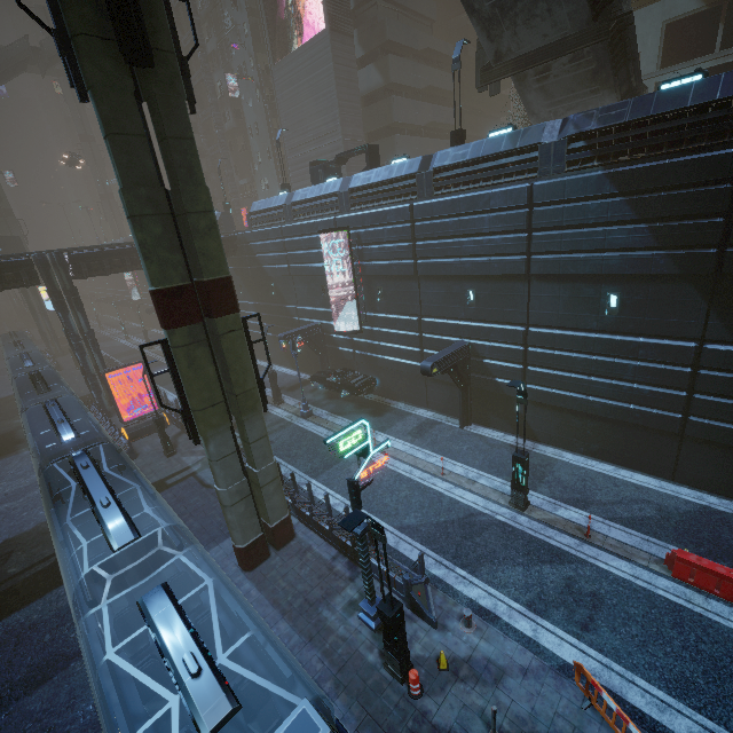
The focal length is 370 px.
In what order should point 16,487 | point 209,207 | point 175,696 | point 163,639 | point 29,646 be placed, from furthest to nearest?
point 16,487
point 29,646
point 209,207
point 163,639
point 175,696

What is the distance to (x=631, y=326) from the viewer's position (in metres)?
14.1

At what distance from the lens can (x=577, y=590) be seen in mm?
11211

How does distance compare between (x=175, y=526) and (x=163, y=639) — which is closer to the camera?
(x=163, y=639)

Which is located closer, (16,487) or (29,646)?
(29,646)

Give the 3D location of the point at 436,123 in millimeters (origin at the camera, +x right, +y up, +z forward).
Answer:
(7249, 25048, 37719)

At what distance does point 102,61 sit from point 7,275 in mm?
21379

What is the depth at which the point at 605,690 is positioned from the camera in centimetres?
886

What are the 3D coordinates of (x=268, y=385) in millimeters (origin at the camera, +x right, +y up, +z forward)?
(-8036, -1551, 30078)

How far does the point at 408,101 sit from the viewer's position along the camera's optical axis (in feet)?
111

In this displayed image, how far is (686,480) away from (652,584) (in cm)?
569

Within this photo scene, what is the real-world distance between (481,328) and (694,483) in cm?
1042

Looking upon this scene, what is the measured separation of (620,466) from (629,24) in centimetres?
1849

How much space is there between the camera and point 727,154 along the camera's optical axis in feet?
35.4

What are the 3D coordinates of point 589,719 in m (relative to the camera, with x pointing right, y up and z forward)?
(5.10, -8.09, 8.39)

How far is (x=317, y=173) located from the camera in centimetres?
2634

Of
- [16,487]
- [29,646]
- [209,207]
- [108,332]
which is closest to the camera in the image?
[209,207]

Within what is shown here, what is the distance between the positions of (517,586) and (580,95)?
22.5m

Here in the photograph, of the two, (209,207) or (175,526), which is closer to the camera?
(209,207)

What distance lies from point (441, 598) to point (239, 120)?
187 ft

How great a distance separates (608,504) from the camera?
1419 centimetres

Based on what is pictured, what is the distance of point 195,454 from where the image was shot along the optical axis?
21.4 metres

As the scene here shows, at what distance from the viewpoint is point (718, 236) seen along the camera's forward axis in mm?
11516
